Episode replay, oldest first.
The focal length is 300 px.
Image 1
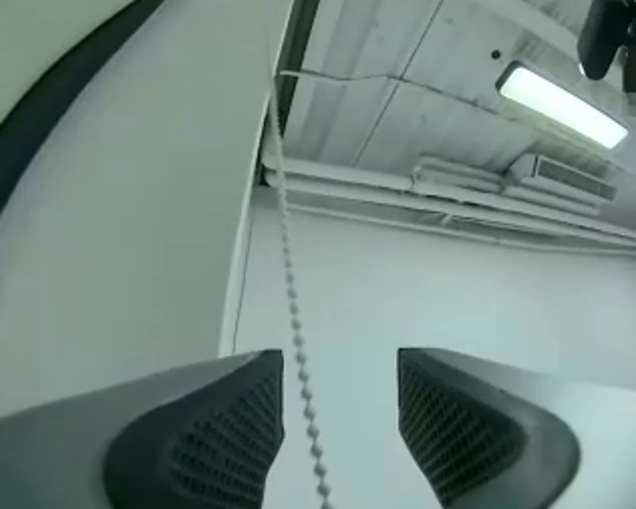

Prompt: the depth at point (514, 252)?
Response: 2.41 metres.

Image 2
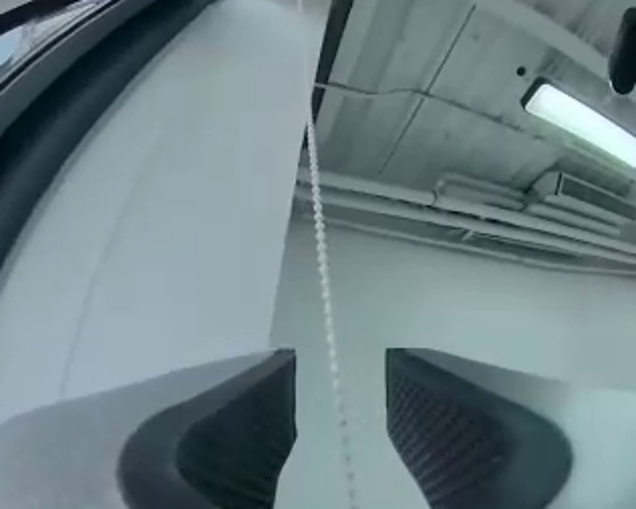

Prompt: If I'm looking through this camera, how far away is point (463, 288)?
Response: Maybe 2.11 metres.

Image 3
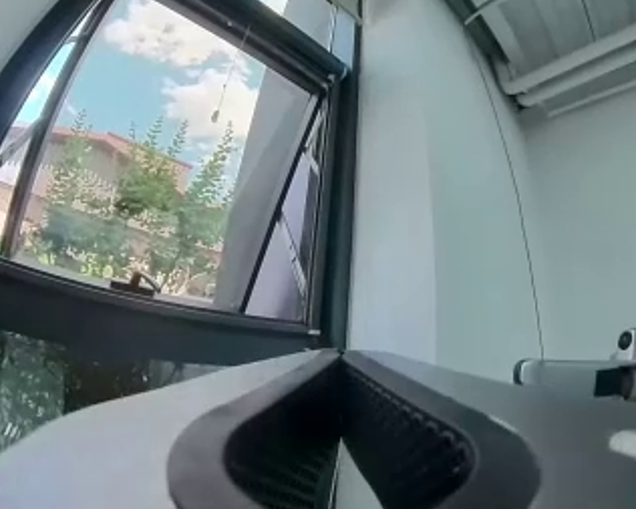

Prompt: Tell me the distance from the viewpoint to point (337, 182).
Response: Depth: 0.77 metres.

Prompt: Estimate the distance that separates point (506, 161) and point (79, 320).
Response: Somewhere around 1.43 metres.

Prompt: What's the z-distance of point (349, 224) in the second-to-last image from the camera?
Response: I'd estimate 2.06 metres.

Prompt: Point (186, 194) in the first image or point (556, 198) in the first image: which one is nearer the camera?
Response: Point (186, 194) in the first image is closer to the camera.

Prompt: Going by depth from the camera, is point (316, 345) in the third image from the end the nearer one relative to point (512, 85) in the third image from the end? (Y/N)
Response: N.

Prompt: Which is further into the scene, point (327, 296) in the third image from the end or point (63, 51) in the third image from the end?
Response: I think point (327, 296) in the third image from the end.

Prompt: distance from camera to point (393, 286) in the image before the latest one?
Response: It's 2.01 metres away.

